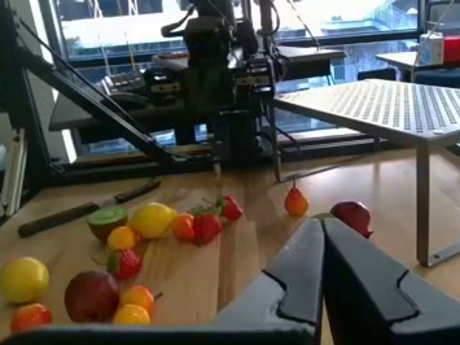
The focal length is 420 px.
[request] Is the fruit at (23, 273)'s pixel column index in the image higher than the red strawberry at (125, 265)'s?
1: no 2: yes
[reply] 1
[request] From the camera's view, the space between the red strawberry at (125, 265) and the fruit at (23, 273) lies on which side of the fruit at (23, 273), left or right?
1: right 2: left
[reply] 1
